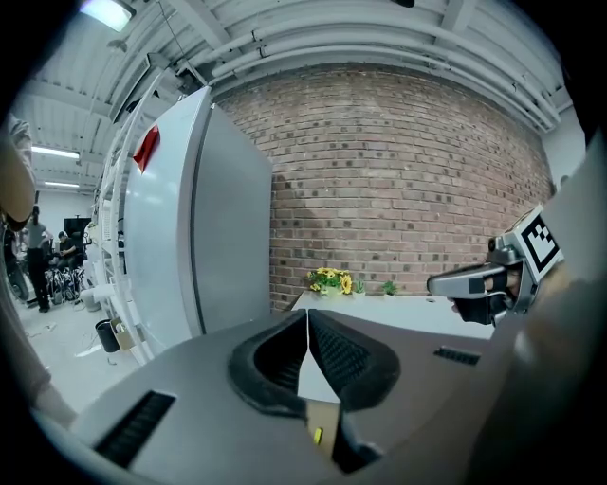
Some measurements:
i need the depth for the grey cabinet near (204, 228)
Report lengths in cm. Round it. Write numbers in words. thirty-five centimetres
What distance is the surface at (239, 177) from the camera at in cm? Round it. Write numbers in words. forty-eight centimetres
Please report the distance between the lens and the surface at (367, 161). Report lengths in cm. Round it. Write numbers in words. seventy centimetres
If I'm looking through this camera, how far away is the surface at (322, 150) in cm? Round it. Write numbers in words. seventy-four centimetres
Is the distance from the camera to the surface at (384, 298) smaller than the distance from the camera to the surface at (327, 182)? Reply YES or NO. YES
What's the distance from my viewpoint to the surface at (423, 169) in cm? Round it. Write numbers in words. sixty-three centimetres
